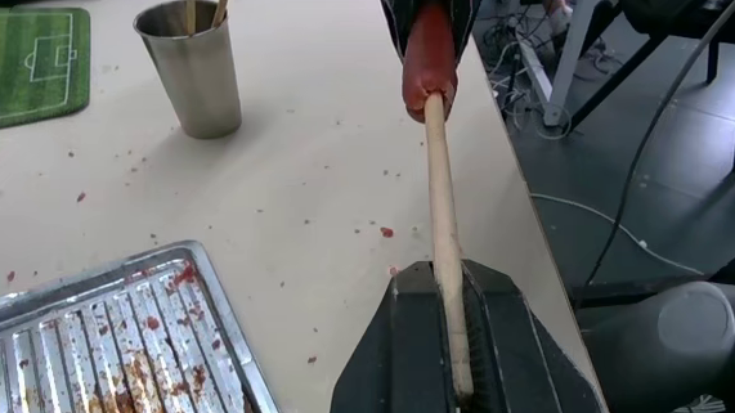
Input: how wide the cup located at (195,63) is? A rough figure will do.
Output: 54mm
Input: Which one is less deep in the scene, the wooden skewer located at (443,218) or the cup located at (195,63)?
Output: the wooden skewer
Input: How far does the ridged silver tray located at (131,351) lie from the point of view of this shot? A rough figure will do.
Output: 258mm
